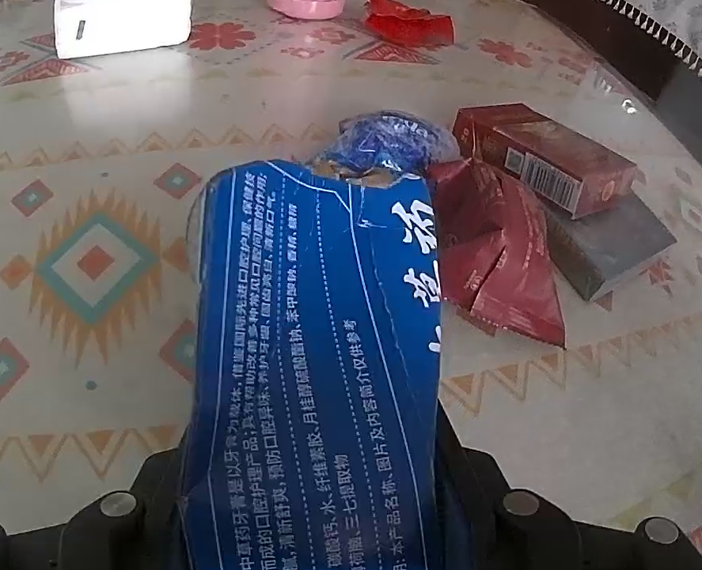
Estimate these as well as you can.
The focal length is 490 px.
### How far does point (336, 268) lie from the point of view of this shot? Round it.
0.10 m.

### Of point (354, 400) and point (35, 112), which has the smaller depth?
Point (354, 400).

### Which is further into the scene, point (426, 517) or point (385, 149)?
Point (385, 149).

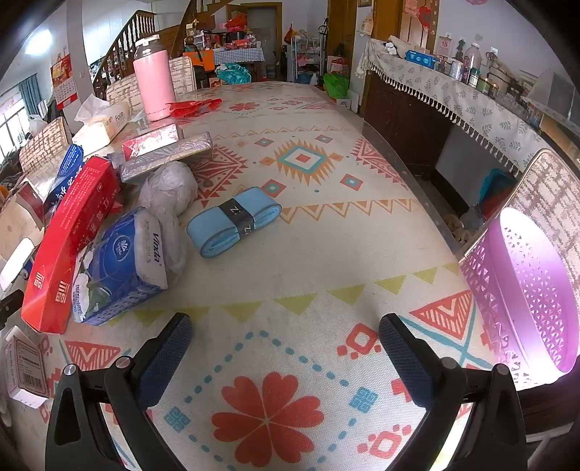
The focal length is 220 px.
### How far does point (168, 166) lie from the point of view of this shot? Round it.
0.15 m.

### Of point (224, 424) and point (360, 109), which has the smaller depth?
Point (224, 424).

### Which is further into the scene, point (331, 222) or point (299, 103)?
Point (299, 103).

